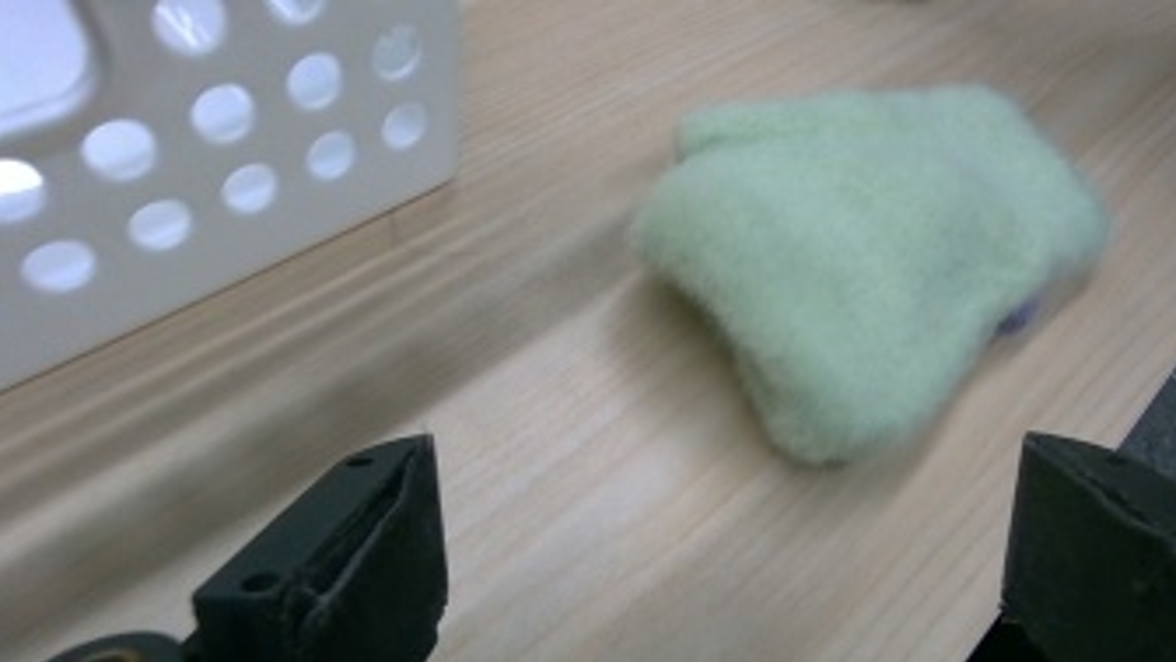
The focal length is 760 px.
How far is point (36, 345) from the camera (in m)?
0.121
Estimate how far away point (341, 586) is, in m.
0.068
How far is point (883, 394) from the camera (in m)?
0.139
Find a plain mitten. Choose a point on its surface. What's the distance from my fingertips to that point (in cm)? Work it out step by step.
Where the fingertips would meet: at (733, 471), depth ≈ 11.4 cm
Plain mitten: at (873, 246), depth ≈ 14.4 cm
Forward = object depth − fingertip depth = 14.4 − 11.4 = 3.0 cm
Right of the fingertips ≈ 2.9 cm
Down from the fingertips ≈ -4.0 cm
Total distance = √(forward² + right² + down²) = √(3.0² + 2.9² + (-4.0)²) = 5.8 cm
